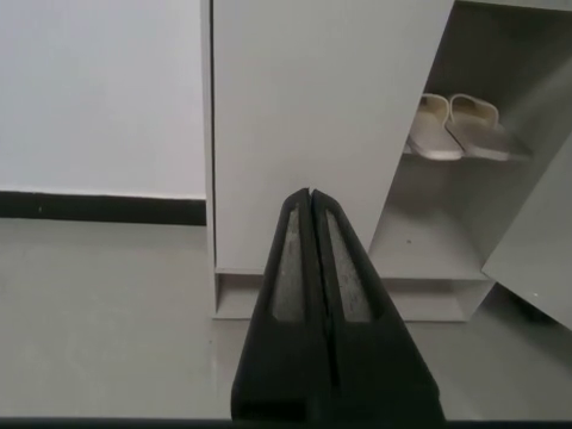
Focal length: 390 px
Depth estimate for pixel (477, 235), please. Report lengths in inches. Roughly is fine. 31
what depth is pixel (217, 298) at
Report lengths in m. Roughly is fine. 0.71
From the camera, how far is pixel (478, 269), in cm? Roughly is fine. 74
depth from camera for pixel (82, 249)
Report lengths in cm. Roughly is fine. 84
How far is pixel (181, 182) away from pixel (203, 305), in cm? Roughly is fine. 28
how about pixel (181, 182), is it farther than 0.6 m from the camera Yes
